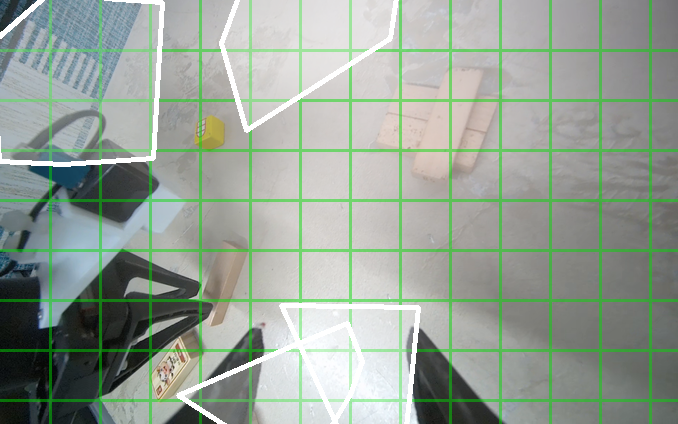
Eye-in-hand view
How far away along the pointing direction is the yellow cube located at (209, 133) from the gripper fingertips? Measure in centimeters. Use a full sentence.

Looking down the gripper's axis, the fingertips are behind the yellow cube located at (209, 133) by 22.6 cm.

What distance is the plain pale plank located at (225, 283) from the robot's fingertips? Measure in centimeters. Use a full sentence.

From the fingertips, the distance to the plain pale plank located at (225, 283) comes to 17.8 cm.

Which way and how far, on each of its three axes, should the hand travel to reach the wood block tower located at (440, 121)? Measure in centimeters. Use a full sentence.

For the jaws to reach the wood block tower located at (440, 121), they need to travel 7.6 cm right, 6.3 cm up and 11.2 cm forward.

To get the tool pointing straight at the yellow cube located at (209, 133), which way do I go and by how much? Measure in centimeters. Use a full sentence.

To line the gripper up with the yellow cube located at (209, 133), it should move 14.3 cm left and 3.5 cm up.

